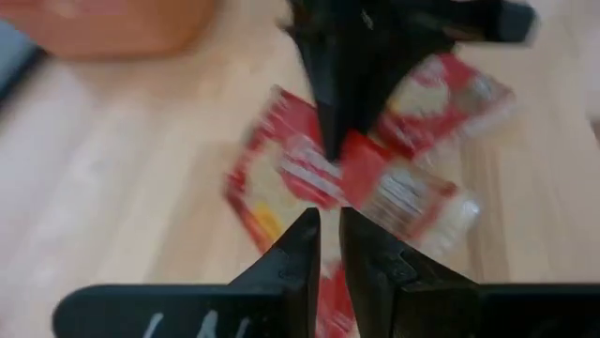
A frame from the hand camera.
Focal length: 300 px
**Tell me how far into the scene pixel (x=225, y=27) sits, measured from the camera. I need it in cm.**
Roughly 38.9 cm.

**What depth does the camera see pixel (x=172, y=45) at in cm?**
Roughly 36.3 cm.

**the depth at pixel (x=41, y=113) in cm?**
Roughly 37.3 cm.

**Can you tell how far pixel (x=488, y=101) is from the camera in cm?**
Roughly 26.3 cm.

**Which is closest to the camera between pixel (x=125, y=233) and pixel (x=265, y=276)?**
Pixel (x=265, y=276).

